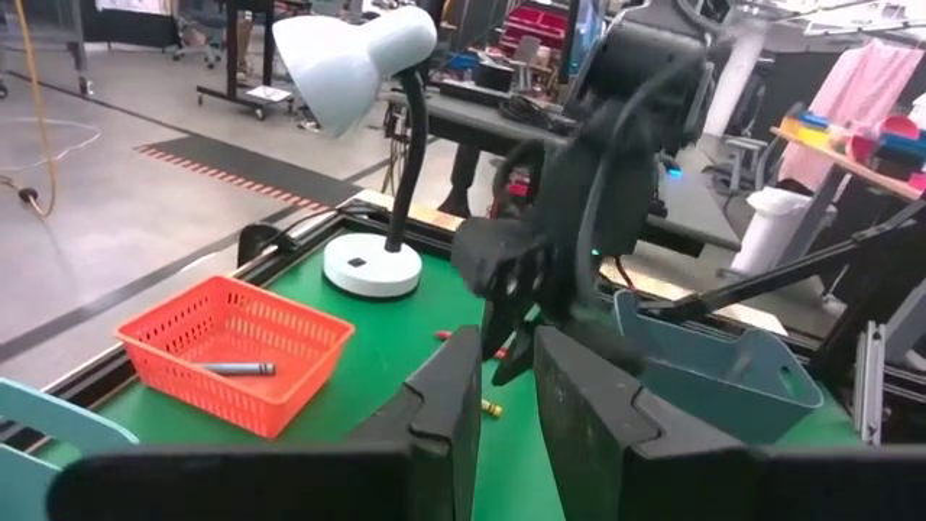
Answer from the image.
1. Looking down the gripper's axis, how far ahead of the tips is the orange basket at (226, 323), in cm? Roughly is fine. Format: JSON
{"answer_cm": 31}
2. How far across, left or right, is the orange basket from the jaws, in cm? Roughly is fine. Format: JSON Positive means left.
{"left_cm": 25}
